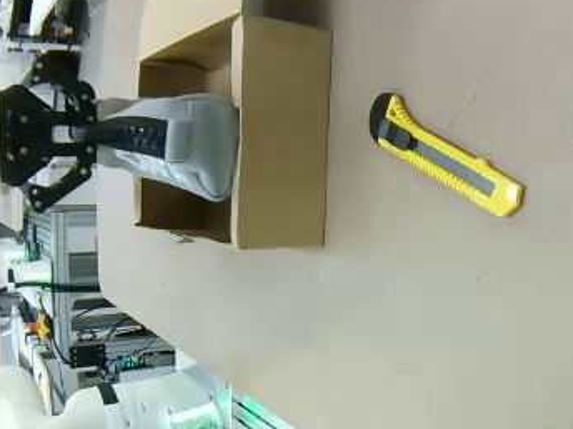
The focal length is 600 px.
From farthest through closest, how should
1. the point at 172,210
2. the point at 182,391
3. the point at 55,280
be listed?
the point at 55,280
the point at 182,391
the point at 172,210

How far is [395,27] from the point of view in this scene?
1.391ft

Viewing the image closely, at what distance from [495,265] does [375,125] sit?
0.462 ft

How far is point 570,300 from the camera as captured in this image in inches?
11.93

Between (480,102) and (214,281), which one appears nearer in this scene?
(480,102)

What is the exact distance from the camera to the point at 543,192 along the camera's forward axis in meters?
0.32

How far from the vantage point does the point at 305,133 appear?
48.4 cm

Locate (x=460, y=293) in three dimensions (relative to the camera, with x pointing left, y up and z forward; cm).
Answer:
(-11.2, -5.0, 37.4)

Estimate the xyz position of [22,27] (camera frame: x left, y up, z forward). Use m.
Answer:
(2.109, 1.519, 4.354)

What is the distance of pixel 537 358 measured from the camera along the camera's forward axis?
320 millimetres

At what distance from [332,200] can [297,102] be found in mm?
85

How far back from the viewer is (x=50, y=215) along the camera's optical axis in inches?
91.57

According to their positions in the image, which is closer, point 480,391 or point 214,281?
point 480,391

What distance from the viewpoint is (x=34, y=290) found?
7.805 feet

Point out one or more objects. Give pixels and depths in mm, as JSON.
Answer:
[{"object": "knife", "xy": [447, 158], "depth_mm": 380}]

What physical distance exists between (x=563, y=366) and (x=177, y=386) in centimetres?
80.1

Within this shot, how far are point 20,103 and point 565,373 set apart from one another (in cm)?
42.7

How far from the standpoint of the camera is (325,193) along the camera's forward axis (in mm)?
499
